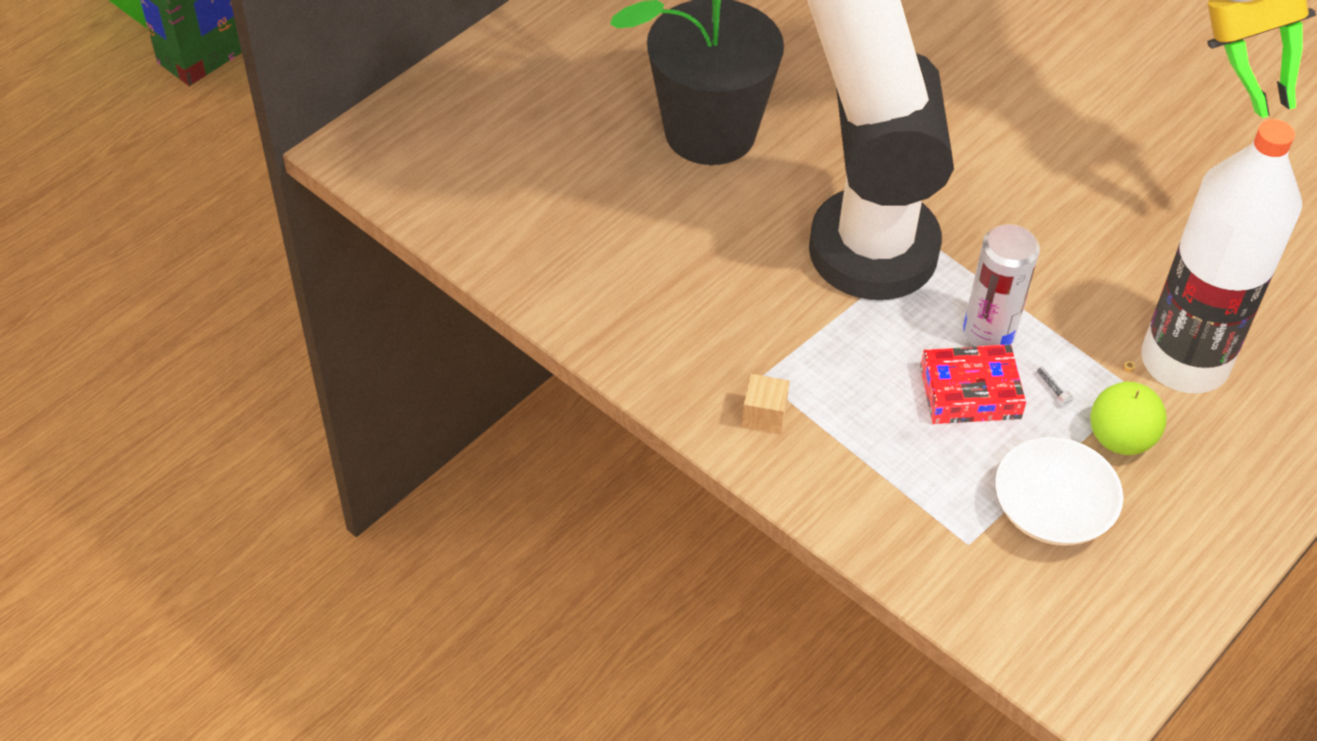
If I'm looking through this camera, how far away is the bottle at pixel x=1224, y=263 in meters? Round it. Reply in plain English.
1.6 m, roughly.
hey which is further back, the surface at x=161, y=37 or the cube at pixel x=765, y=403
Reply in plain English.
Looks like the surface at x=161, y=37.
Tell me the distance from the viewpoint to the bowl at pixel x=1058, y=491. (Unit: meters) Round it. Reply in plain English.
The bowl at pixel x=1058, y=491 sits about 1.7 m away.
the depth at the box at pixel x=972, y=384 in meters? Round it. Reply in plain English.
That's 1.7 m.
please estimate depth for the surface at x=1191, y=301
(Unit: meters) Round it. Reply in plain English.
About 1.7 m.
depth from camera for the surface at x=850, y=36
(Unit: meters) Round it. Reply in plain English.
Close to 1.6 m.
Where along the depth axis is the surface at x=1158, y=432, counting from the camera in meters? Round it. Reply in plain English.
The camera is 1.7 m from the surface at x=1158, y=432.
